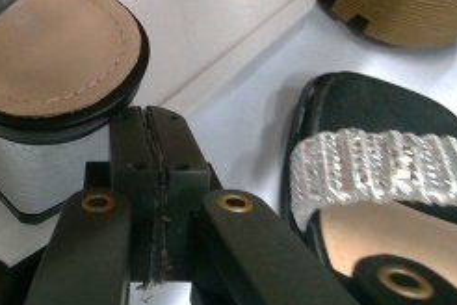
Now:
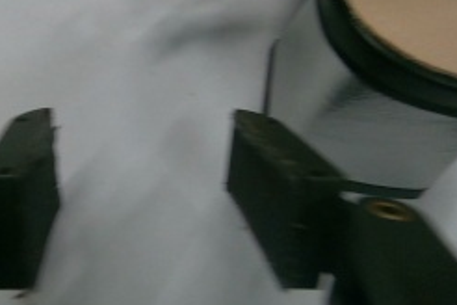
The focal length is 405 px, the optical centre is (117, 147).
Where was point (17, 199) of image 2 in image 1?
on the gripper
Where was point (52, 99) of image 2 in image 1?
out of view
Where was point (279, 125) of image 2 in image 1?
on the gripper
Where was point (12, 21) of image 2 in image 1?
out of view
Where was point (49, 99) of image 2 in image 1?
out of view
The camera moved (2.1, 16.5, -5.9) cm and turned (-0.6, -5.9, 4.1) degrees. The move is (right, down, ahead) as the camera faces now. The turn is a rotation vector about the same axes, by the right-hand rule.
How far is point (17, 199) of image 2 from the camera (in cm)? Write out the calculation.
Match in image 1: it moves with the camera, so can't triangulate
Estimated depth ≈ 7.3 cm
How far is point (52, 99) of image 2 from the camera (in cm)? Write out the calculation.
Match in image 1: out of view, so can't triangulate
Estimated depth ≈ 13.9 cm
